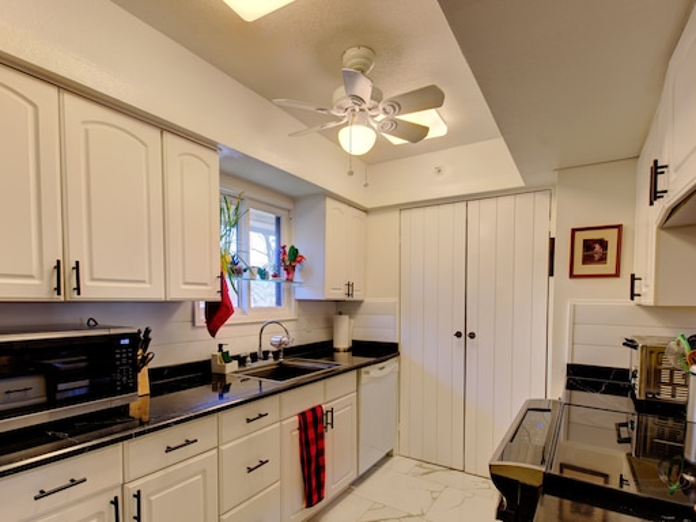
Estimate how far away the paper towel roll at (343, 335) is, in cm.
327.3
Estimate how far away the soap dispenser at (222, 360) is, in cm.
226.6
